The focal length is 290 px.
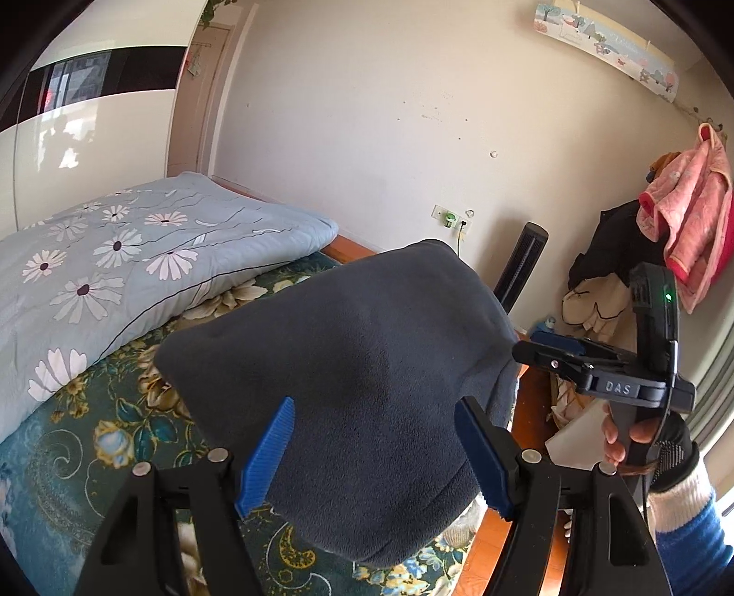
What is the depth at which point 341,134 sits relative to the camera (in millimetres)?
1834

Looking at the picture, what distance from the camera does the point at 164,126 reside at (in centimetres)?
111.4

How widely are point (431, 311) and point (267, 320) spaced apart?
0.14 metres

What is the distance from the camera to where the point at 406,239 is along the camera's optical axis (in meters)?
1.90

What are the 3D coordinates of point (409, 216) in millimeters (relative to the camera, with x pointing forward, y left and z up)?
(1818, -276, 537)

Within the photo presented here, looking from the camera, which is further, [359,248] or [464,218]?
[359,248]

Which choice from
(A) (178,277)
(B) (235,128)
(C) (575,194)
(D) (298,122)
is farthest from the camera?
(B) (235,128)

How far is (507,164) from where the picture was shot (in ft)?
4.42

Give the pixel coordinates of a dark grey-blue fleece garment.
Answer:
(347, 367)

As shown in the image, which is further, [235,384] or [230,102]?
[230,102]

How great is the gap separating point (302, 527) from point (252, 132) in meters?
2.98

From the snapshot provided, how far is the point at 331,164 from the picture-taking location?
1986 millimetres

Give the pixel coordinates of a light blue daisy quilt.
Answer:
(112,265)

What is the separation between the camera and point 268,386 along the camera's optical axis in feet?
0.50

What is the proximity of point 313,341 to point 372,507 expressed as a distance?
0.362 feet

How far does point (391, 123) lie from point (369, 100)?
260mm

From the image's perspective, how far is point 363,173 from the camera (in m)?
1.88

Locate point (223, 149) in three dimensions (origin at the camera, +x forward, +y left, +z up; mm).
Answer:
(2595, 1601, 1699)

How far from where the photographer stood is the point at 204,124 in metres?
2.44
